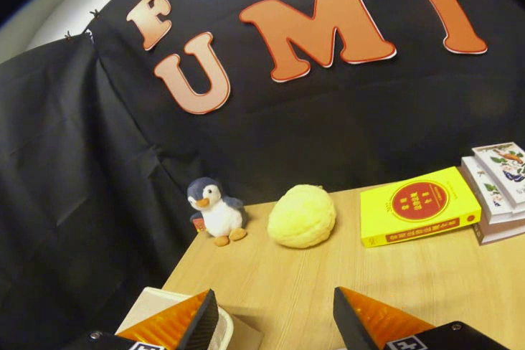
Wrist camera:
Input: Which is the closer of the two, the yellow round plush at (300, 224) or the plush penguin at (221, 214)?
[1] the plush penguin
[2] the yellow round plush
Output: 2
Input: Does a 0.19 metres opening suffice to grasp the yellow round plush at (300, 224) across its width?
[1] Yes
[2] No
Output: 1
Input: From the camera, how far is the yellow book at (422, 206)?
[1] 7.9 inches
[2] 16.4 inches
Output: 2
